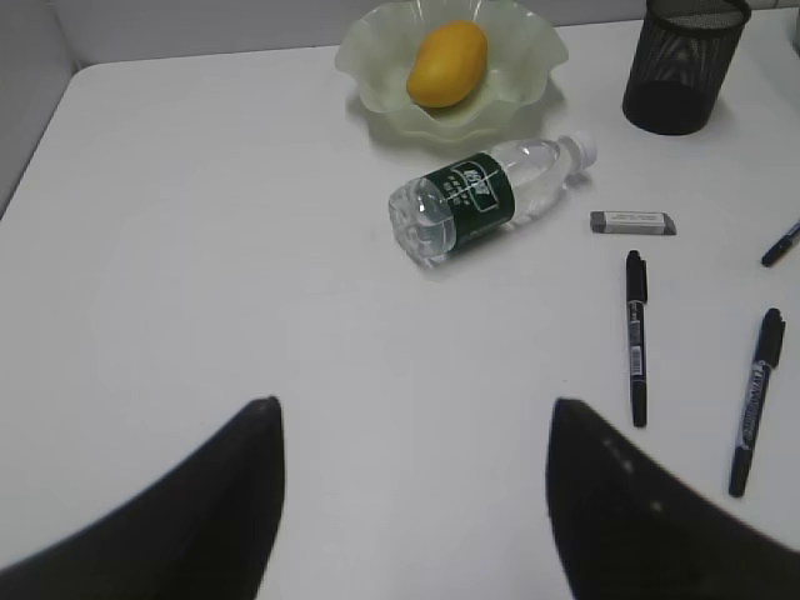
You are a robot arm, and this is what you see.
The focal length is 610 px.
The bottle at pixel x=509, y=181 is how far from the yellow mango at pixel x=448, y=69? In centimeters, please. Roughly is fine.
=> 16 centimeters
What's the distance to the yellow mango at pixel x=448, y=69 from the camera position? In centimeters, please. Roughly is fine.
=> 56 centimeters
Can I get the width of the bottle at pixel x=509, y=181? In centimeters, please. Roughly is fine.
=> 5 centimeters
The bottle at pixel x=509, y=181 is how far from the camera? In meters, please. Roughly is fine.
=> 0.45 meters
